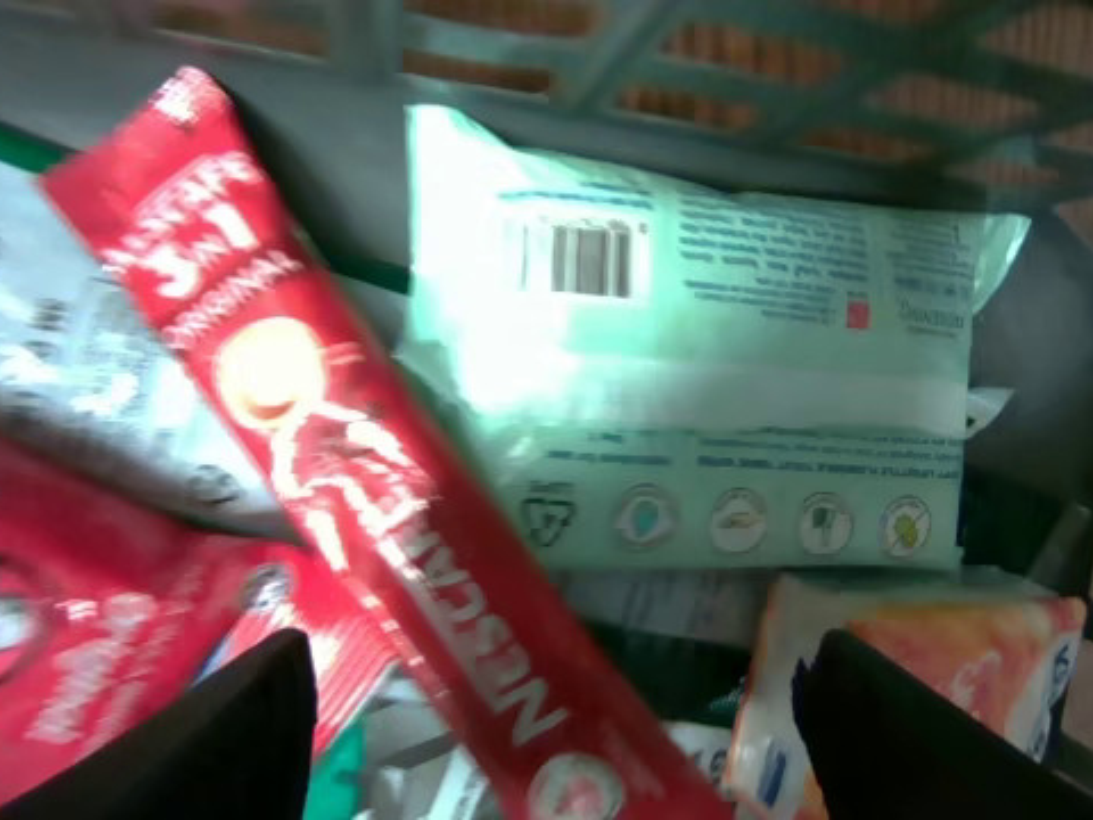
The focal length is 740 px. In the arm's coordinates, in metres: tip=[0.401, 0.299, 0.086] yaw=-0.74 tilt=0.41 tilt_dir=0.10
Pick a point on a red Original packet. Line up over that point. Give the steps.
Red Original packet: pixel (30, 607)
Where the gripper would land: (503, 593)
Offset right in the image: about -0.068 m
Offset up in the image: about 0.004 m
Image right, in the arm's axes = (cos(yaw), sin(yaw)) = (cos(-0.74), sin(-0.74)) = (0.738, -0.674)
Image up, in the arm's axes = (-sin(yaw), cos(yaw)) = (0.674, 0.738)
Move = offset right * image right + offset up * image up = -0.068 * (0.738, -0.674) + 0.004 * (0.674, 0.738) = (-0.047, 0.049) m
Goal = tip + move = (0.401, 0.299) + (-0.047, 0.049) = (0.354, 0.348) m
Length of the move = sqrt((-0.047)^2 + 0.049^2) = 0.068 m
Lined up already (within 0.02 m)? 0.068 >= 0.02, so no
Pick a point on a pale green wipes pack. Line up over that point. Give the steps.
Pale green wipes pack: pixel (688, 345)
Where the gripper would land: (503, 593)
Offset right in the image: about 0.036 m
Offset up in the image: about 0.039 m
Image right, in the arm's axes = (cos(yaw), sin(yaw)) = (cos(-0.74), sin(-0.74)) = (0.738, -0.674)
Image up, in the arm's axes = (-sin(yaw), cos(yaw)) = (0.674, 0.738)
Move = offset right * image right + offset up * image up = 0.036 * (0.738, -0.674) + 0.039 * (0.674, 0.738) = (0.053, 0.005) m
Goal = tip + move = (0.401, 0.299) + (0.053, 0.005) = (0.454, 0.304) m
Length of the move = sqrt(0.053^2 + 0.005^2) = 0.053 m
Lined up already (within 0.02 m)? 0.053 >= 0.02, so no
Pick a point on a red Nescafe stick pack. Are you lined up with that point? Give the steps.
Red Nescafe stick pack: pixel (167, 201)
Where the gripper would land: (503, 593)
Offset right in the image: about -0.050 m
Offset up in the image: about 0.062 m
Image right, in the arm's axes = (cos(yaw), sin(yaw)) = (cos(-0.74), sin(-0.74)) = (0.738, -0.674)
Image up, in the arm's axes = (-sin(yaw), cos(yaw)) = (0.674, 0.738)
Move = offset right * image right + offset up * image up = -0.050 * (0.738, -0.674) + 0.062 * (0.674, 0.738) = (0.005, 0.079) m
Goal = tip + move = (0.401, 0.299) + (0.005, 0.079) = (0.406, 0.378) m
Length of the move = sqrt(0.005^2 + 0.079^2) = 0.079 m
Lined up (within 0.02 m)? 0.079 >= 0.02, so no
